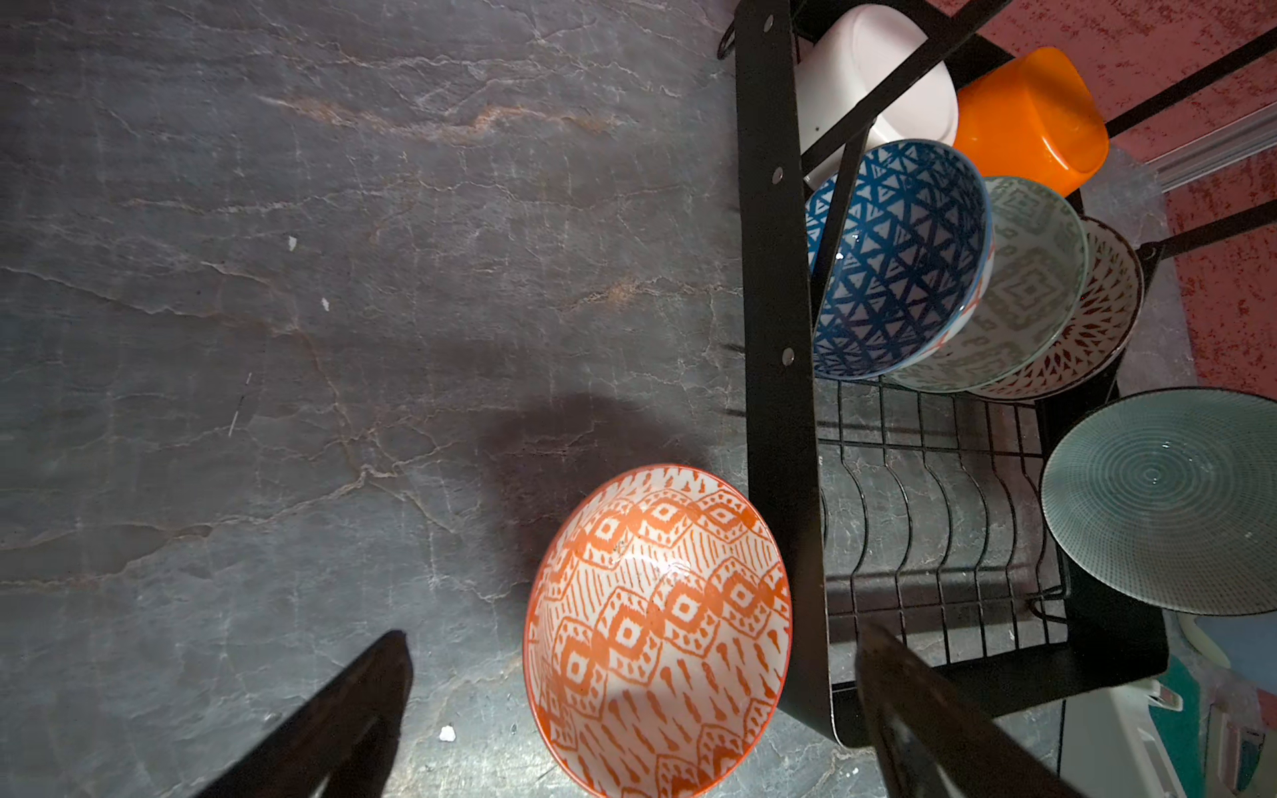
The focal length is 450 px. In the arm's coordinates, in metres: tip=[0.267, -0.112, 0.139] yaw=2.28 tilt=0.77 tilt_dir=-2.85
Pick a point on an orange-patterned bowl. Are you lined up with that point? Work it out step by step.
Orange-patterned bowl: pixel (658, 627)
Going straight down, the gripper lands at: (543, 588)
Gap right in the image: about 0.064 m
Gap up in the image: about -0.026 m
Image right, in the arm's axes = (cos(yaw), sin(yaw)) = (cos(2.28), sin(2.28)) = (-0.651, 0.759)
Image up, in the arm's axes = (-sin(yaw), cos(yaw)) = (-0.759, -0.651)
Move = gap right * image right + gap up * image up = 0.064 * (-0.651, 0.759) + (-0.026) * (-0.759, -0.651) = (-0.022, 0.066) m
New position = tip + move = (0.267, -0.112) + (-0.022, 0.066) = (0.245, -0.046) m
Length of the move = sqrt((-0.022)^2 + 0.066^2) = 0.070 m
Lined up (within 0.02 m)? 0.070 >= 0.02, so no
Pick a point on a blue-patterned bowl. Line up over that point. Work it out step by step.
Blue-patterned bowl: pixel (911, 272)
Going straight down, the gripper lands at: (543, 588)
Gap right in the image: about 0.203 m
Gap up in the image: about 0.152 m
Image right, in the arm's axes = (cos(yaw), sin(yaw)) = (cos(2.28), sin(2.28)) = (-0.651, 0.759)
Image up, in the arm's axes = (-sin(yaw), cos(yaw)) = (-0.759, -0.651)
Move = gap right * image right + gap up * image up = 0.203 * (-0.651, 0.759) + 0.152 * (-0.759, -0.651) = (-0.248, 0.055) m
New position = tip + move = (0.267, -0.112) + (-0.248, 0.055) = (0.019, -0.057) m
Length of the move = sqrt((-0.248)^2 + 0.055^2) = 0.254 m
Already lined up (within 0.02 m)? 0.254 >= 0.02, so no
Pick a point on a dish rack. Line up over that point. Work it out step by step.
Dish rack: pixel (893, 477)
Going straight down, the gripper lands at: (543, 588)
Gap right in the image: about 0.231 m
Gap up in the image: about 0.045 m
Image right, in the arm's axes = (cos(yaw), sin(yaw)) = (cos(2.28), sin(2.28)) = (-0.651, 0.759)
Image up, in the arm's axes = (-sin(yaw), cos(yaw)) = (-0.759, -0.651)
Move = gap right * image right + gap up * image up = 0.231 * (-0.651, 0.759) + 0.045 * (-0.759, -0.651) = (-0.185, 0.146) m
New position = tip + move = (0.267, -0.112) + (-0.185, 0.146) = (0.082, 0.034) m
Length of the move = sqrt((-0.185)^2 + 0.146^2) = 0.236 m
Already lined up (within 0.02 m)? 0.236 >= 0.02, so no
